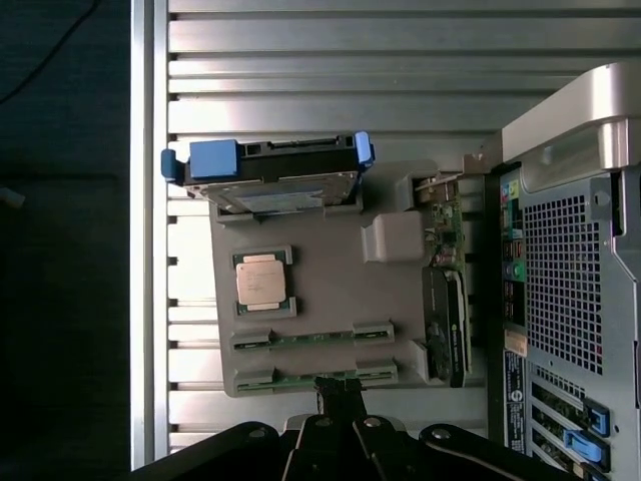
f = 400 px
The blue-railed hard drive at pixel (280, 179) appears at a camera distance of 22 centimeters.
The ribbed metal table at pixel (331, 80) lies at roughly 39 centimeters from the camera.
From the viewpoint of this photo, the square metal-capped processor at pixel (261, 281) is 35 centimeters away.
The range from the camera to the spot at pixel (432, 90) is 39 centimeters.
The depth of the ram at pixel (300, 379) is 36 centimeters.
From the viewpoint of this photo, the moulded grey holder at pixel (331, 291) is 37 centimeters away.
